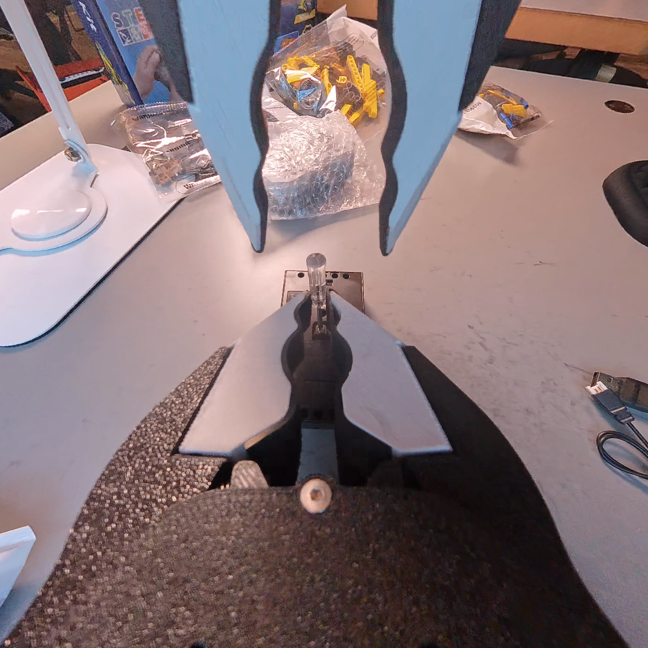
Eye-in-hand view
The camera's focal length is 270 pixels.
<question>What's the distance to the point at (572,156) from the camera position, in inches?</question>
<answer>12.2 in</answer>
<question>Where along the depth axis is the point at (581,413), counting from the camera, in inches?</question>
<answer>6.7 in</answer>
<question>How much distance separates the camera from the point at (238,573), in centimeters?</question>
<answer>4.3 cm</answer>
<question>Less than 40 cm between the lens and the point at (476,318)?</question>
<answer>yes</answer>
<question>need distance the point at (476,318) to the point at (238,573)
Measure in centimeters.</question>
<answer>21.2 cm</answer>
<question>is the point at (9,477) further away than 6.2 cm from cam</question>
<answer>yes</answer>
